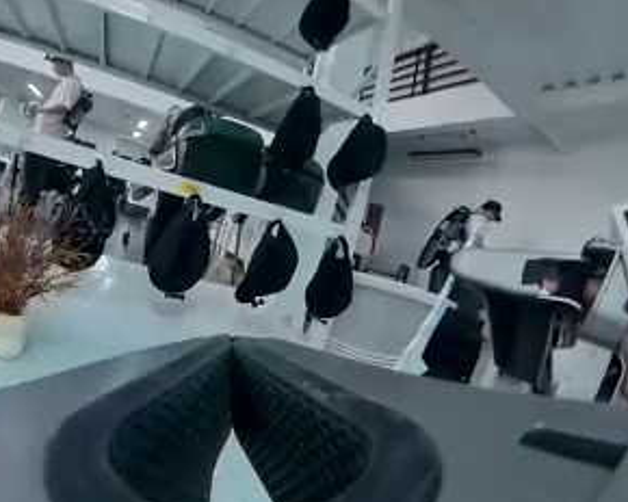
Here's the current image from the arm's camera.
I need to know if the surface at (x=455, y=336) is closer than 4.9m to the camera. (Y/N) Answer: Y
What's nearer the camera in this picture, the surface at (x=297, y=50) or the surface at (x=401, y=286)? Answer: The surface at (x=401, y=286)
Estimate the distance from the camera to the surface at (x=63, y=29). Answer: 0.741m
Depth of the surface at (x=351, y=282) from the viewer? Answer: 1.114m
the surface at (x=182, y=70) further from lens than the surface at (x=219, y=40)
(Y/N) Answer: Y
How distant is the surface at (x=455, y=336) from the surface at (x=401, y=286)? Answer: 1.090m
